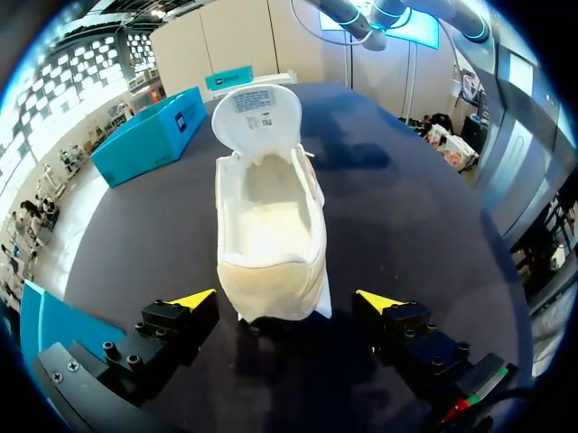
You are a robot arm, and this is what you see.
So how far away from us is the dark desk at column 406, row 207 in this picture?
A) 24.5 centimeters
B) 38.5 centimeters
A
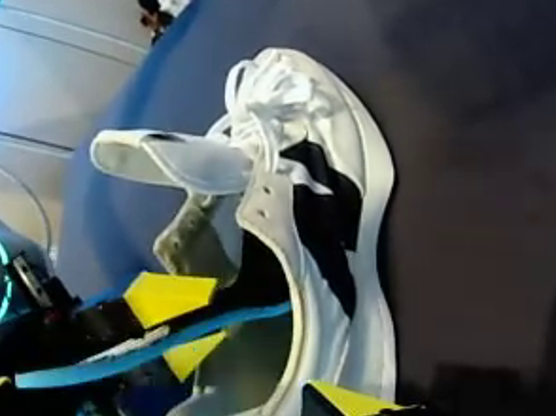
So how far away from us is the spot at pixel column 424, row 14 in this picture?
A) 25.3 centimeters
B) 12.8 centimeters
A
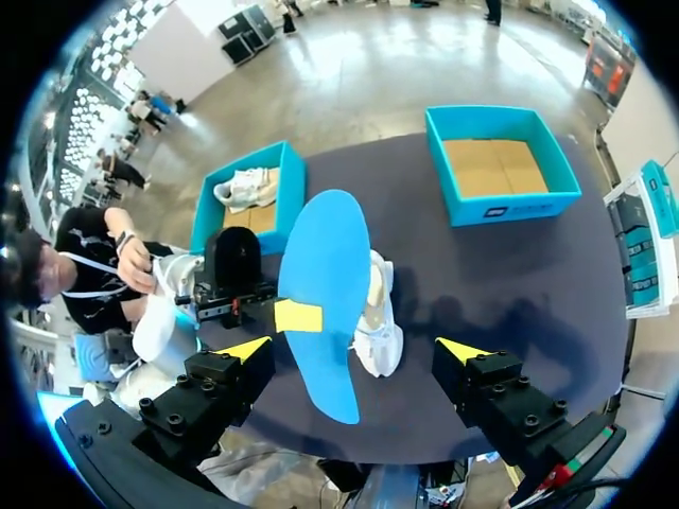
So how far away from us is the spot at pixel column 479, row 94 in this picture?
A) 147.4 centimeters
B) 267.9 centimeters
A
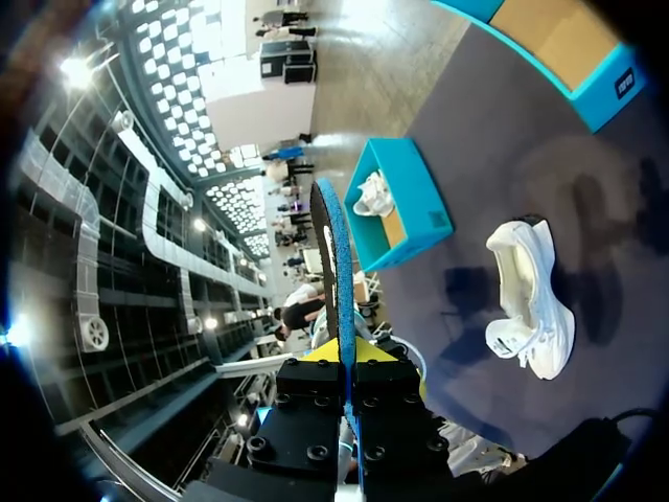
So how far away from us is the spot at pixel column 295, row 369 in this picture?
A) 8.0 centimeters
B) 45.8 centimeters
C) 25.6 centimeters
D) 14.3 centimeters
A
